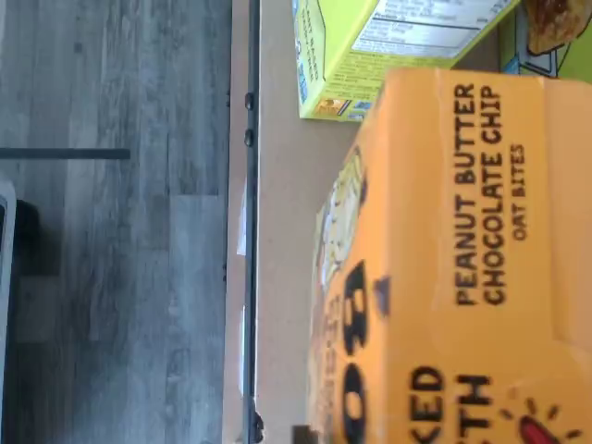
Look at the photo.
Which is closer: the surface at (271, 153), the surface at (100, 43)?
surface at (271, 153)
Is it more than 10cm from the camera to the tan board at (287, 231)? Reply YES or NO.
YES
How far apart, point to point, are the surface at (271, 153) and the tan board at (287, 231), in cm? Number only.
3.9
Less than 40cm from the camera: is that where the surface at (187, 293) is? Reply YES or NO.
NO
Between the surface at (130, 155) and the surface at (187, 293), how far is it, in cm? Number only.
25.9
